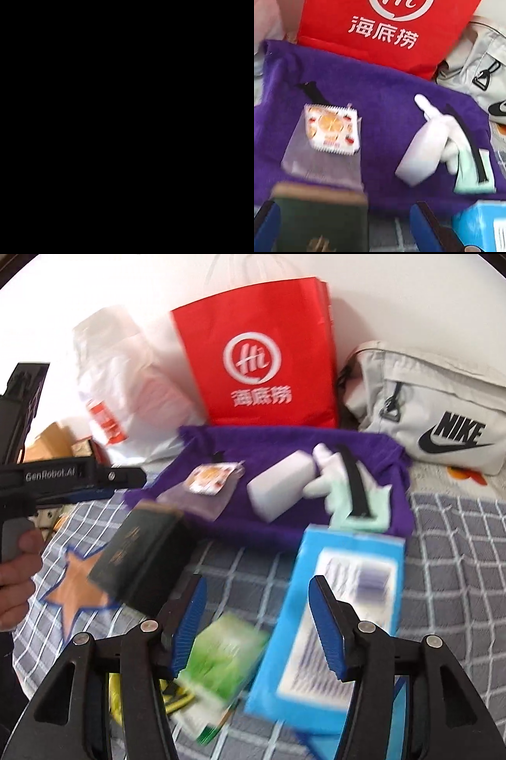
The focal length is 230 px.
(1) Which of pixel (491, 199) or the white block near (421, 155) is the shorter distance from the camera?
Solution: The white block near (421, 155).
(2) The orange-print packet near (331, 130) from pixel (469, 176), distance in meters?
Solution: About 0.192 meters.
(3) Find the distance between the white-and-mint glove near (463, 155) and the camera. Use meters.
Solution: About 0.304 meters.
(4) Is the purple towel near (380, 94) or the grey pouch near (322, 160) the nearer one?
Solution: The grey pouch.
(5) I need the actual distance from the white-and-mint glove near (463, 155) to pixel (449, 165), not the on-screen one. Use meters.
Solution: About 0.025 meters.
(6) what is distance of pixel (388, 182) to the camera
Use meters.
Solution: About 0.268 meters.
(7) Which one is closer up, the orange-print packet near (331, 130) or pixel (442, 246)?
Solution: Pixel (442, 246).
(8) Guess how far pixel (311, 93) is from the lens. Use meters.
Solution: About 0.300 meters.
